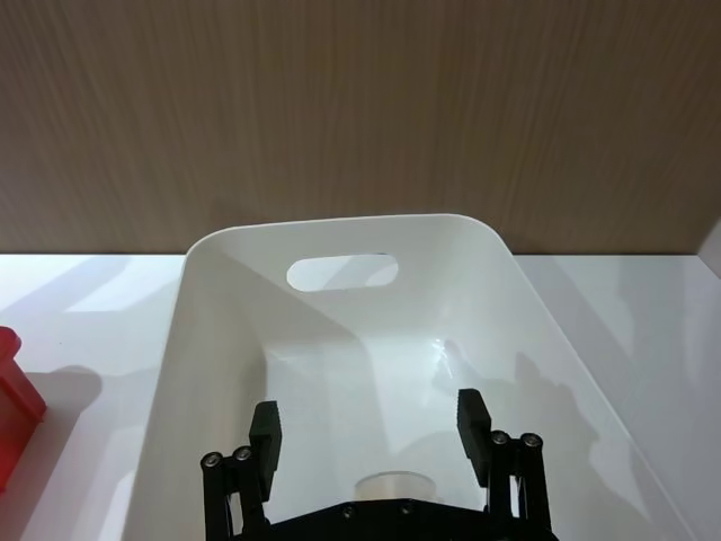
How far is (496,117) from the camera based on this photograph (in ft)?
1.18

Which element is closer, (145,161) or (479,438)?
(479,438)

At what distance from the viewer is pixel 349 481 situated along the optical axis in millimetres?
280

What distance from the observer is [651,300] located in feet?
1.33

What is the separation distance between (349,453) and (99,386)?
19.6 cm

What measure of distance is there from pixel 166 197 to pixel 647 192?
0.44 metres

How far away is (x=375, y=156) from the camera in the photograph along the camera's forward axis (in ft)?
1.25

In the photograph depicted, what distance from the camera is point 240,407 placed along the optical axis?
1.012 feet

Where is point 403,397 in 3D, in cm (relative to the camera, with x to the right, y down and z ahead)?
(3.3, 9.2, 32.3)

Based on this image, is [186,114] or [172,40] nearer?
[172,40]

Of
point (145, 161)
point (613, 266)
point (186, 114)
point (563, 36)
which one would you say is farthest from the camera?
point (613, 266)

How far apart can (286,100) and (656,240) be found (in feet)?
1.25

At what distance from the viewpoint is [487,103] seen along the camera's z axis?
350 millimetres

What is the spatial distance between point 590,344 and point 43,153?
491 millimetres

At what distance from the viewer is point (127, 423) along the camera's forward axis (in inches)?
12.12

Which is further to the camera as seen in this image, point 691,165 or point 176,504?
point 691,165

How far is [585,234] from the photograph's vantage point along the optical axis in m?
0.44

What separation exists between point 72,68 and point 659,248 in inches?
21.68

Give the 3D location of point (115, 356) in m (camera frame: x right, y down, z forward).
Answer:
(-0.194, 0.068, 0.351)

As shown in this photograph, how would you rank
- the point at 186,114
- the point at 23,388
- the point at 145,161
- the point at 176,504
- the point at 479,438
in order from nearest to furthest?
the point at 479,438
the point at 176,504
the point at 23,388
the point at 186,114
the point at 145,161

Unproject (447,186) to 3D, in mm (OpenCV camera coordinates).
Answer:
(81, -76, 401)

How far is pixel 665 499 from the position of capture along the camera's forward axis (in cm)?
15.6

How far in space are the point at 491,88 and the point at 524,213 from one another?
0.13 metres
